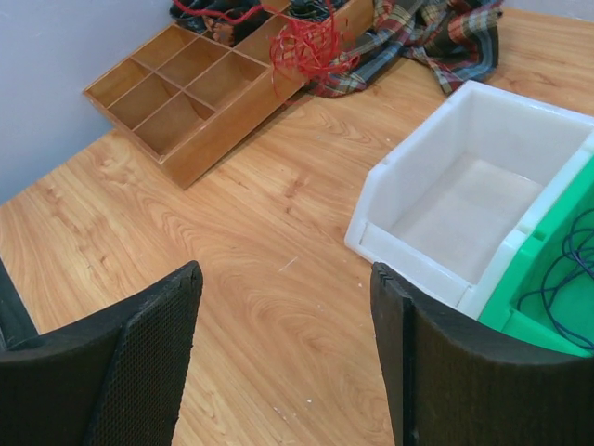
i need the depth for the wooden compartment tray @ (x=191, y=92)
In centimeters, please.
50.8 centimeters
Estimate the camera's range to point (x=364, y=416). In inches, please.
11.1 inches
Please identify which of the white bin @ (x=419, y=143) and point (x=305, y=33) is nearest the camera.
The white bin @ (x=419, y=143)
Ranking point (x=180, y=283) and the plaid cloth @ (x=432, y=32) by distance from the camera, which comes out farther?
The plaid cloth @ (x=432, y=32)
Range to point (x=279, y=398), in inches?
11.9 inches
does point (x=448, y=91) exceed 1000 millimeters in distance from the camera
No
